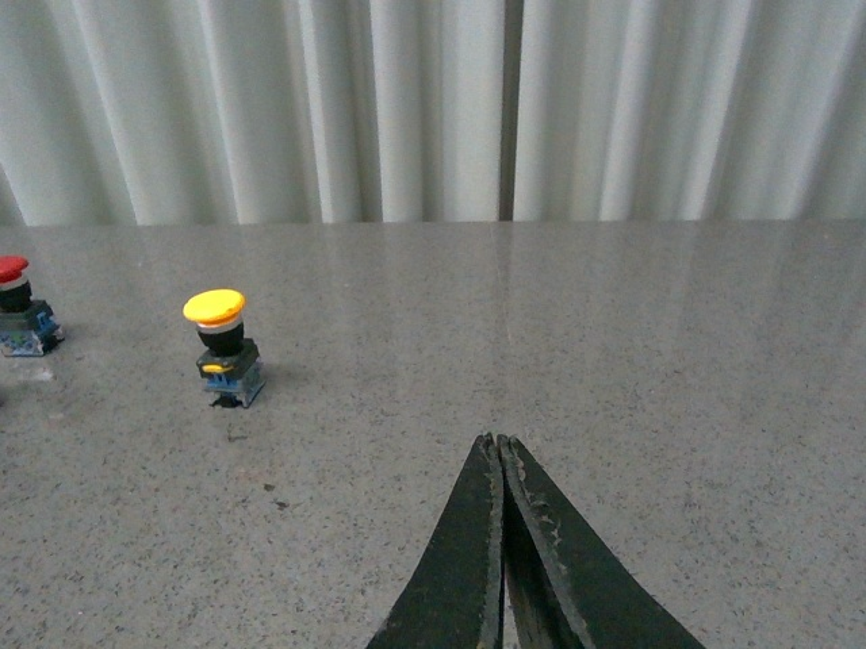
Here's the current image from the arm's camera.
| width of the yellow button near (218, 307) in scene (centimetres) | 3.6 |
